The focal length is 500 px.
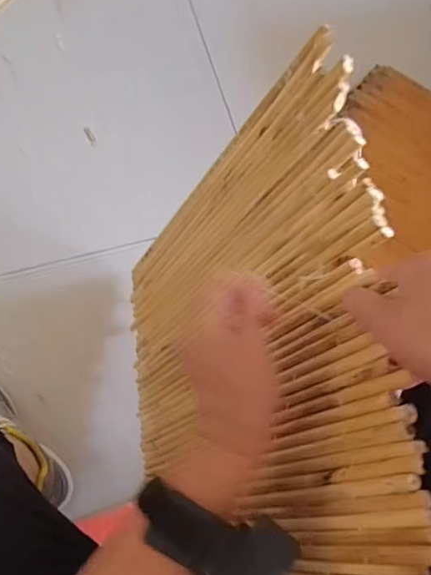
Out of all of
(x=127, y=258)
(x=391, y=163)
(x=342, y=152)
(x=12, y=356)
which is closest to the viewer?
(x=342, y=152)

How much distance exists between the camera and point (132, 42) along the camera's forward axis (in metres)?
1.004

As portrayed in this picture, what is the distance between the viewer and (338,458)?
33.5 centimetres

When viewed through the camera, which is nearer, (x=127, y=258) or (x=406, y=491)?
(x=406, y=491)

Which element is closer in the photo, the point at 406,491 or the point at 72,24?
the point at 406,491

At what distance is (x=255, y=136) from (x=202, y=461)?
1.082 feet

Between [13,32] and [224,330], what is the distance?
0.888m

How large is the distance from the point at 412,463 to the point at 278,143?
0.997 ft

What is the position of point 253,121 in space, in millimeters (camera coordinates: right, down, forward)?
(35, -164, 528)

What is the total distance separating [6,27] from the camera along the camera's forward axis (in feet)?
3.115

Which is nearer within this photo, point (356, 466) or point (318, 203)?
point (356, 466)

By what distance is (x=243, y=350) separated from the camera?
0.330 metres

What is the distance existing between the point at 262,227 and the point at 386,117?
2.019 feet

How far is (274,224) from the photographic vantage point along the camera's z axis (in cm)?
46.8

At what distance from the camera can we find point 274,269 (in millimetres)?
447

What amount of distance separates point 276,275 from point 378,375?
0.142 metres

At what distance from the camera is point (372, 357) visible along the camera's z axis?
33.5cm

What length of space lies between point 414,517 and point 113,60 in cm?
94.3

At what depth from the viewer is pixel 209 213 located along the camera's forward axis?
59.1 cm

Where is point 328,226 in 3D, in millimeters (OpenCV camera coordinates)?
(84, -44, 398)

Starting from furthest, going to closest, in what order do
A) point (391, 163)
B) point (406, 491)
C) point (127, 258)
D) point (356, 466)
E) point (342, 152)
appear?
point (391, 163), point (127, 258), point (342, 152), point (356, 466), point (406, 491)

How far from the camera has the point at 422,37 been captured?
44.13 inches

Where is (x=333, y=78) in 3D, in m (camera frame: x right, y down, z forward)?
(0.089, -0.161, 0.422)
